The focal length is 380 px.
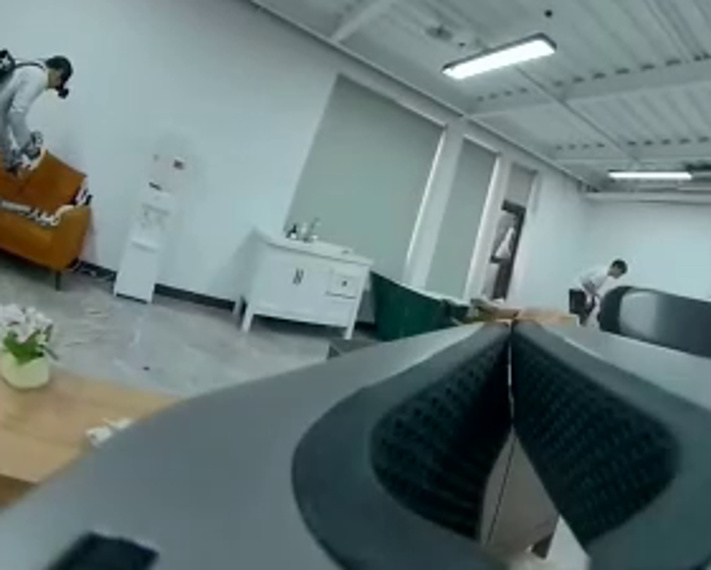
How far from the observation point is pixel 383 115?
13.617ft

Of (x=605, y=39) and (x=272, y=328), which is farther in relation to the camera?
(x=272, y=328)

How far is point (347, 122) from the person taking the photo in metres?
4.008

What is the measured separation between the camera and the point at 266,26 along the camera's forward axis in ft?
11.051

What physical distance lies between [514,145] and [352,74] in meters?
2.564

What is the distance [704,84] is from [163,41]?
471.8 cm

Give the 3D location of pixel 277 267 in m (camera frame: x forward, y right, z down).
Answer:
(3.540, -0.673, -0.138)

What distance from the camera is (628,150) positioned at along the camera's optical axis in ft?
12.459

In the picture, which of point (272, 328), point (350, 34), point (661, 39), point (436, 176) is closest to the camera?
point (661, 39)

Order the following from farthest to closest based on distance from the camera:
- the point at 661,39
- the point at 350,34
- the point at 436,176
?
the point at 436,176 → the point at 350,34 → the point at 661,39

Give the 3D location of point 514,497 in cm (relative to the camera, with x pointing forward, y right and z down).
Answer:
(115.3, 43.3, 69.8)

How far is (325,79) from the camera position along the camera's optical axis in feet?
12.271

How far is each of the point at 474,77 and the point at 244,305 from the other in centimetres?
330.9

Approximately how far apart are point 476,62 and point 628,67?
136.5cm

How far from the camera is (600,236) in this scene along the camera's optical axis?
467.9 cm

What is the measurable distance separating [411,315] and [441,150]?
82.87 inches

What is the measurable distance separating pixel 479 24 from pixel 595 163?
9.553 feet

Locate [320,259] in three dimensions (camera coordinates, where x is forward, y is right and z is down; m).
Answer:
(3.683, -0.321, -0.222)

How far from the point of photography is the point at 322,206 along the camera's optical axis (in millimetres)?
4148

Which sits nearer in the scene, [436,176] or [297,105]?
[297,105]

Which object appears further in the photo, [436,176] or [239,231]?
[436,176]

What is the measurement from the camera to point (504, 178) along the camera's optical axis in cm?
493.6

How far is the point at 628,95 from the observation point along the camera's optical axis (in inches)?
94.26
